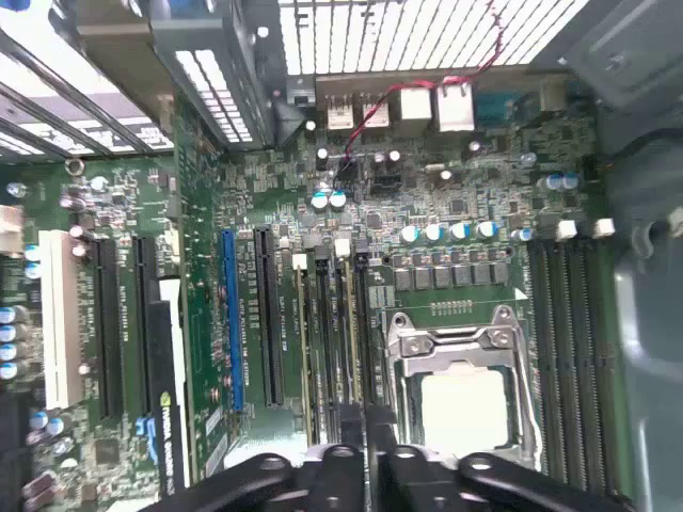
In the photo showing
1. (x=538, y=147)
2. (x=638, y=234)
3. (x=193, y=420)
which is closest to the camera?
(x=193, y=420)

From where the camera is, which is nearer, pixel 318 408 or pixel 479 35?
pixel 479 35

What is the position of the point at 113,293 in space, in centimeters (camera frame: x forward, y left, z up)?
(21.5, 11.6, -1.6)

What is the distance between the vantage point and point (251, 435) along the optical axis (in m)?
0.217

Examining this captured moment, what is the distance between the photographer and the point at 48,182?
0.716ft

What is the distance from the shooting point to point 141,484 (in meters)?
0.213

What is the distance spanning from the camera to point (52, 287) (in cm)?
20.3

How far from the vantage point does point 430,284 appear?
0.223m

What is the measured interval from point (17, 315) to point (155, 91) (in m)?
0.142

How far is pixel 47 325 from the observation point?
20.1 cm

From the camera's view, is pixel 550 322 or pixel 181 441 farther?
pixel 550 322

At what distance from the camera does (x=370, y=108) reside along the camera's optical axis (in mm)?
212

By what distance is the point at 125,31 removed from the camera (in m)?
0.116

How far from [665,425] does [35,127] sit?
1.046 feet

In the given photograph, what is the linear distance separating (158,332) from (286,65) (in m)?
0.119

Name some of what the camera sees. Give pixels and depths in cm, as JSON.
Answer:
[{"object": "motherboard", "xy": [469, 203], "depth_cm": 22.7}]

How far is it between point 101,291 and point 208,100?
0.374 feet

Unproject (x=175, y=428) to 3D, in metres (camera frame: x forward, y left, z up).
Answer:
(0.148, 0.058, -0.059)
